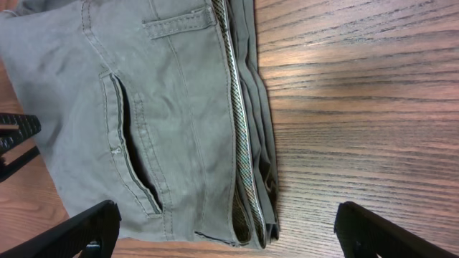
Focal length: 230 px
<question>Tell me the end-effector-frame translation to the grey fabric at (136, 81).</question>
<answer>2.9 in left, 1.1 in up, 4.4 in forward</answer>
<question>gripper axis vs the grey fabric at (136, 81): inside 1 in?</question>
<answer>no</answer>
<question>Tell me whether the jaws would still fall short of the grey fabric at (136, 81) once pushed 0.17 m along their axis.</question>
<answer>no</answer>
